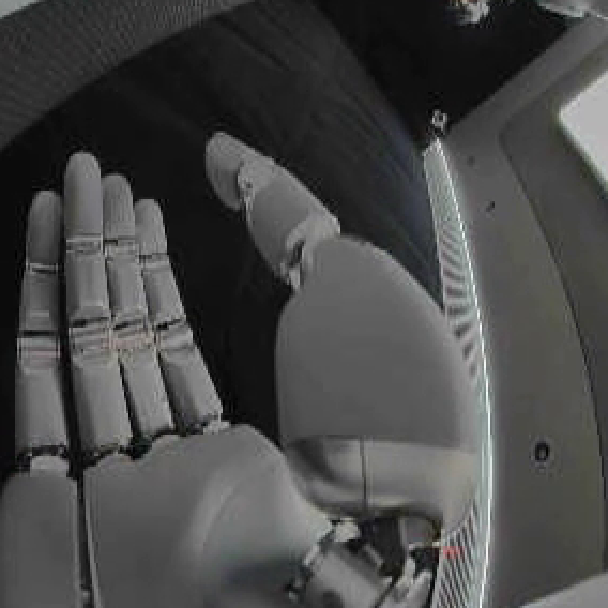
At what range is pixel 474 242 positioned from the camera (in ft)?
7.119

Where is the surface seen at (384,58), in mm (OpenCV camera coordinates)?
(890, -1852, 2410)

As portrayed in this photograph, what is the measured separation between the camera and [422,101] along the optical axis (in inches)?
103.51

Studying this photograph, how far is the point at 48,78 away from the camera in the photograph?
5.75 inches

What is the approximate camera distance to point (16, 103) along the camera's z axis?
0.414 feet

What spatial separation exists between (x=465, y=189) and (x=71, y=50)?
2.879 m

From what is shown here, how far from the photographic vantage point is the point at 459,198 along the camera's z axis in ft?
8.001

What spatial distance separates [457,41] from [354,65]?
118.5cm

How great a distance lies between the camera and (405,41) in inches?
91.29

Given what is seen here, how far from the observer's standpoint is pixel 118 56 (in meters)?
0.236

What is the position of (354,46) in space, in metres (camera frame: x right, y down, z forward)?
(0.592, -1.930, 2.346)

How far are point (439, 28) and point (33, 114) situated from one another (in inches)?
129.00

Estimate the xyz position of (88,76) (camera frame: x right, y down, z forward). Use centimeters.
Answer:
(-21.8, -19.4, 20.4)

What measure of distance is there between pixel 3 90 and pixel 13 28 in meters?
0.044

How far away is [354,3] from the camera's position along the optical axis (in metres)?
2.125

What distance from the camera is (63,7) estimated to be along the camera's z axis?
11.2 cm
